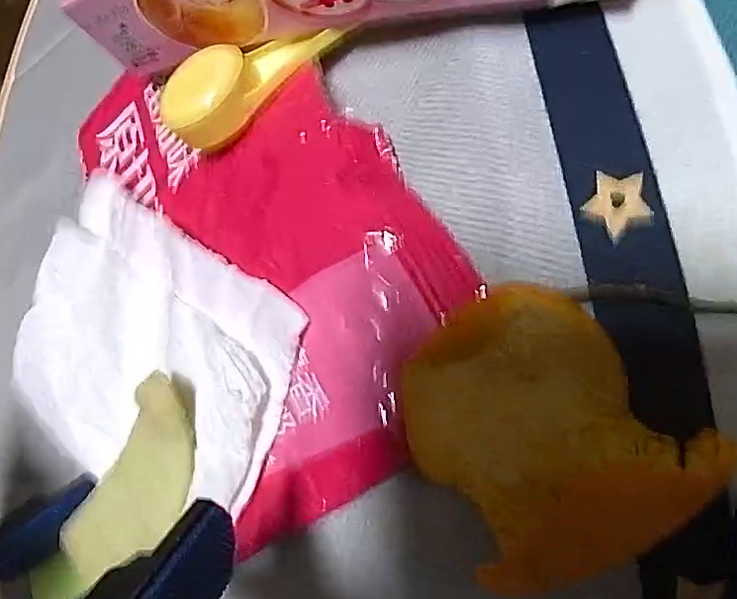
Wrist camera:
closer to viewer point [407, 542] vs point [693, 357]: Point [693, 357]
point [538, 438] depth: 10.7 cm
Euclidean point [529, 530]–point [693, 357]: 4.9 cm
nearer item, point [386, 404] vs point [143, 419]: Point [386, 404]
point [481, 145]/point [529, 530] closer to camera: Point [529, 530]
